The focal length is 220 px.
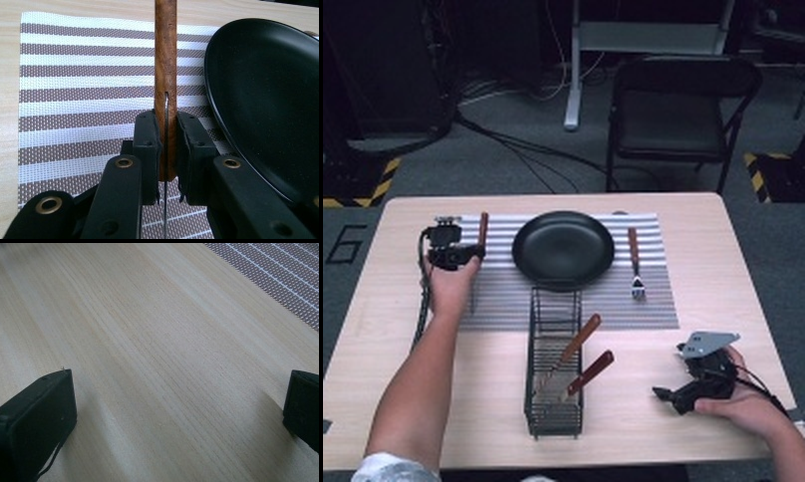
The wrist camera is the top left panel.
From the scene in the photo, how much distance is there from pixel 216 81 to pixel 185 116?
0.097 metres

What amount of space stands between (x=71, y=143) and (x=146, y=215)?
0.068 meters

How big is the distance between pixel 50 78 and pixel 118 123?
0.208 feet

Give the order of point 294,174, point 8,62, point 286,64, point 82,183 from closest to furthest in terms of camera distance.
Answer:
point 82,183 → point 8,62 → point 294,174 → point 286,64

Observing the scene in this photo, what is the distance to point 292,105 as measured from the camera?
22.0 cm

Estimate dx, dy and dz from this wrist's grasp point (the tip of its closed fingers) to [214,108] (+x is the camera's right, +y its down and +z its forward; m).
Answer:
(0.037, -0.016, 0.048)

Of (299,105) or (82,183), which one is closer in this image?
(82,183)

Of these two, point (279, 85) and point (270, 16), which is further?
point (270, 16)

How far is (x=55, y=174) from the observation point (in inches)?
5.17

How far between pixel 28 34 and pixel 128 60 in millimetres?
85

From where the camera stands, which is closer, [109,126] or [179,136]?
[179,136]

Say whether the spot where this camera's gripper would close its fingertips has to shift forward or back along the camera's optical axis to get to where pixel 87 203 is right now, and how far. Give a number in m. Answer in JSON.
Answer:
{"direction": "back", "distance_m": 0.048}

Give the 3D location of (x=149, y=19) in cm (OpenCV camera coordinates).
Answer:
(-1.1, -10.6, 22.9)

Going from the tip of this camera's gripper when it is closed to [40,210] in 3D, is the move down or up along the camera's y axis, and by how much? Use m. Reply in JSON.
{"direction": "down", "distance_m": 0.016}

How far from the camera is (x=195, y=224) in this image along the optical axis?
144 millimetres

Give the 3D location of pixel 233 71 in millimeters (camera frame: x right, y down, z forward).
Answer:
(71, -46, 212)

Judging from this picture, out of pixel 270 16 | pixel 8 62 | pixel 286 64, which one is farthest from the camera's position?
pixel 270 16

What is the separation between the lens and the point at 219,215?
0.238ft

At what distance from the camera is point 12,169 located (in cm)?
12.5

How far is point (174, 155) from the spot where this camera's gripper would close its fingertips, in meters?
0.017

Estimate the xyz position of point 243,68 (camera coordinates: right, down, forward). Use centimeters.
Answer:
(8.4, -5.1, 22.1)

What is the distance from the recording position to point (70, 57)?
175 millimetres

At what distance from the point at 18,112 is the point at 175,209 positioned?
0.412ft

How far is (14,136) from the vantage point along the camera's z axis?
13.4 centimetres

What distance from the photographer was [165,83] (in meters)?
0.096

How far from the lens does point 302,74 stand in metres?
0.245

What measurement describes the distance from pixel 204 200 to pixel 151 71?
0.449ft
